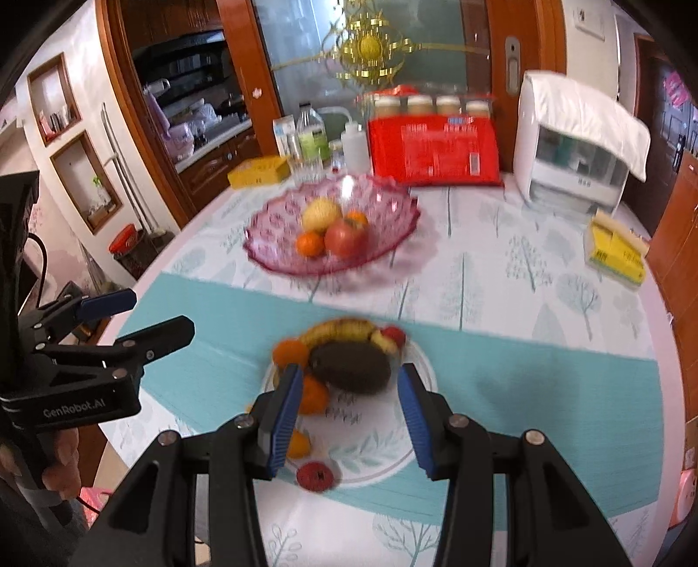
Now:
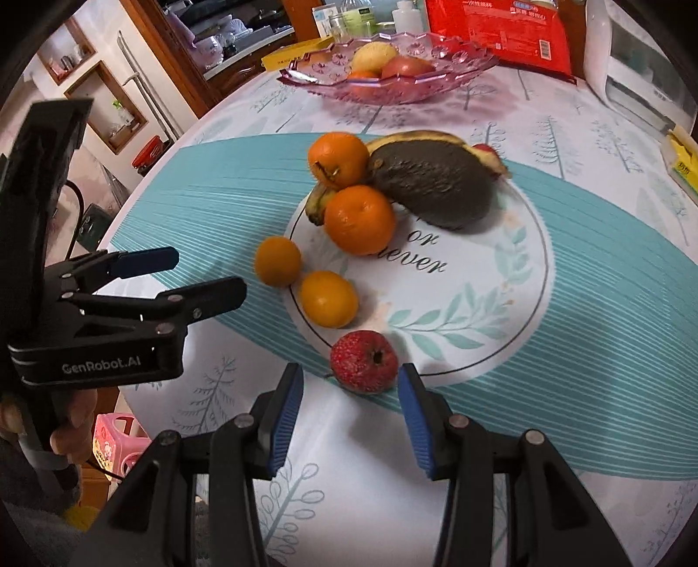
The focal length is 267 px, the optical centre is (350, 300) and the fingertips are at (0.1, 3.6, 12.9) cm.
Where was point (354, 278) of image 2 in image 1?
[306, 427]
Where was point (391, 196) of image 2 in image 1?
[324, 379]
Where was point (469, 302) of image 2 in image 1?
[375, 439]
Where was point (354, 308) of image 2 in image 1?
[307, 446]
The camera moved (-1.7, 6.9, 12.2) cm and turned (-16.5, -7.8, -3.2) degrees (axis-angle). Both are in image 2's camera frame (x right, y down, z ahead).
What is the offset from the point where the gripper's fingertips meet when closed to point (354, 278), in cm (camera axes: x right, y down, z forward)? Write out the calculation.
Match in image 1: (306, 427)
Lens distortion: too large to triangulate
Estimated depth: about 17.6 cm
Right of the camera = (x - centre x) * depth / focal length = (354 - 350) * 17.6 / 267 = 0.3 cm
Down from the camera = (y - centre y) * depth / focal length = (278 - 300) * 17.6 / 267 = -1.5 cm
Offset = (right, down, depth) - fingertips = (0.3, -1.5, 17.6) - (0.1, 3.6, 12.9) = (0.2, -5.1, 4.7) cm
Between the fingers? no
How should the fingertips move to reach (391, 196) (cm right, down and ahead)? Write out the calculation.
Match in image 1: (324, 379)
Lens distortion: too large to triangulate
Estimated depth: about 15.6 cm
Right of the camera: about 2.5 cm
Down from the camera: about -6.5 cm
Offset = (right, down, depth) - fingertips = (2.5, -6.5, 15.6) - (0.1, 3.6, 12.9) = (2.4, -10.1, 2.7) cm
Between the fingers? no
